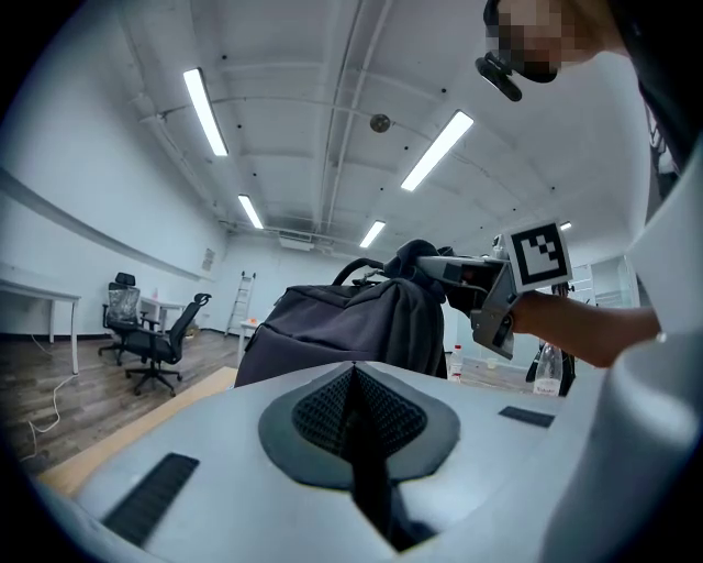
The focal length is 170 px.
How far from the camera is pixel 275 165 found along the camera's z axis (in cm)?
254.6

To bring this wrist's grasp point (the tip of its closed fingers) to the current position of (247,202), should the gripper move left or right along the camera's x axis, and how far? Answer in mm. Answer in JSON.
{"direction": "left", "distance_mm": 1945}

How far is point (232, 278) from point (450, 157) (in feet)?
19.202

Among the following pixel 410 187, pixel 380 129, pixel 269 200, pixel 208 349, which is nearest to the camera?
pixel 380 129

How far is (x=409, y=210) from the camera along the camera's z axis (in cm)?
376.5

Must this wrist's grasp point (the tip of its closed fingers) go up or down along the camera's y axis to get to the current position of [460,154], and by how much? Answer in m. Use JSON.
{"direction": "up", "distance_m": 2.131}

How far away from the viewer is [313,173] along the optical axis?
259.7 cm

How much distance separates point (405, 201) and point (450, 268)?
3.890m

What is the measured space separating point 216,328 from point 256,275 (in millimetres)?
1890

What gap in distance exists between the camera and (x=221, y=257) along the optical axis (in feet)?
13.629

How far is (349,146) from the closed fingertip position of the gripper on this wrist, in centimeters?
309.2

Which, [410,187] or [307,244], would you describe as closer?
[410,187]

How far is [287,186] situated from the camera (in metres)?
3.097

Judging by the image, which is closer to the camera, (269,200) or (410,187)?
(410,187)

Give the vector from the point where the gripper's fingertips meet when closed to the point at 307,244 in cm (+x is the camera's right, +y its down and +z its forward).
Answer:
(-123.9, -104.1, 429.4)

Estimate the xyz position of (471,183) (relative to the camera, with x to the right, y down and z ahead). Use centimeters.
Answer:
(233.9, -191.3, 256.7)

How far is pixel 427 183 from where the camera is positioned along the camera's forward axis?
284.1cm

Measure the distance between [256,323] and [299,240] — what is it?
8.778ft

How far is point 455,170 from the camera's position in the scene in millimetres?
2413

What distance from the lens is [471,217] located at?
138.49 inches

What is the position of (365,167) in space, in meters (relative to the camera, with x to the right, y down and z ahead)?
(0.236, -2.040, 2.660)

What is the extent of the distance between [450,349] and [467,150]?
581.6 centimetres

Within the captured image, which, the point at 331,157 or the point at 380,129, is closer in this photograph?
the point at 380,129

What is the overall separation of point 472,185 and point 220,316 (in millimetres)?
6863

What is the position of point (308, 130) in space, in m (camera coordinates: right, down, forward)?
(-0.647, -2.217, 1.914)

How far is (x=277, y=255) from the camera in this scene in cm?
465.2

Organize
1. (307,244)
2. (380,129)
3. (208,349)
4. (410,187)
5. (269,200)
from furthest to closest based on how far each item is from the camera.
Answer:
(307,244)
(269,200)
(208,349)
(410,187)
(380,129)
